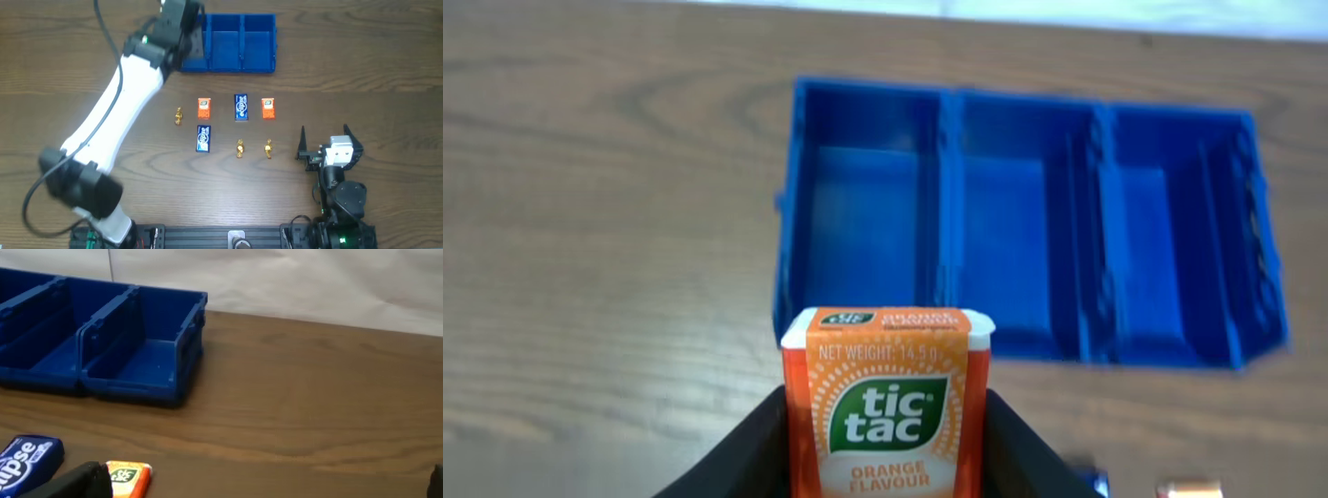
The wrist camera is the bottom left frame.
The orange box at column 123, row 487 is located 21 cm from the end effector's fingertips.
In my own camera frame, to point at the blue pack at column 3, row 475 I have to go down.
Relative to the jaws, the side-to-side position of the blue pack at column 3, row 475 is 20 cm left.
